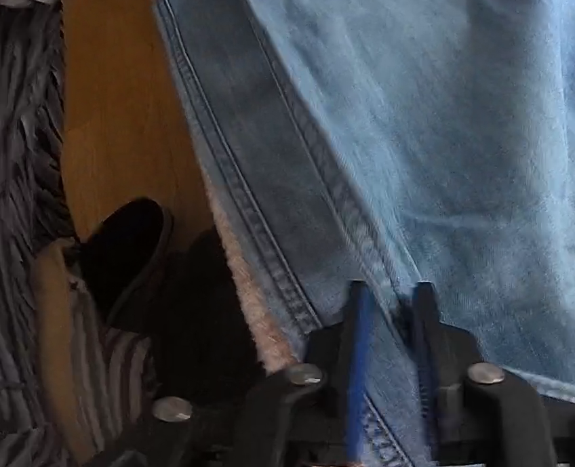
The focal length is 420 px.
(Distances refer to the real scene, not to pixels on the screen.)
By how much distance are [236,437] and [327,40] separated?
0.173 meters

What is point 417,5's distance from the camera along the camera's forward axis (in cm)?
18.6

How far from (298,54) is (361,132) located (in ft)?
0.164

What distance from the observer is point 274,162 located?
0.165m

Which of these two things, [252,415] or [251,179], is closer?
[252,415]

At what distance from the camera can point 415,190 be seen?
0.158m

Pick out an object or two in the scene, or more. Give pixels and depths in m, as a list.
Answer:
- pants (441, 51): 0.176 m

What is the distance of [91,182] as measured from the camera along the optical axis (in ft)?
2.860

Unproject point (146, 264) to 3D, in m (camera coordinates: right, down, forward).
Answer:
(-0.172, 0.040, 0.493)

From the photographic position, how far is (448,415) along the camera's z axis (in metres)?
0.070

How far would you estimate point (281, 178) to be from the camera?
16.2cm

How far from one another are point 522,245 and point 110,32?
1.222 m

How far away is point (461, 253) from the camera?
0.146m

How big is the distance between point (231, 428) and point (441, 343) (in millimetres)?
49

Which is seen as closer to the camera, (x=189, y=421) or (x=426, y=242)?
(x=189, y=421)

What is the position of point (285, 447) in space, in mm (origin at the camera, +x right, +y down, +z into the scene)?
(-2, 36, 65)

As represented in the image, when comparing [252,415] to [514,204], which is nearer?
[252,415]

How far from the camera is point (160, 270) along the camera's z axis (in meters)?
0.492
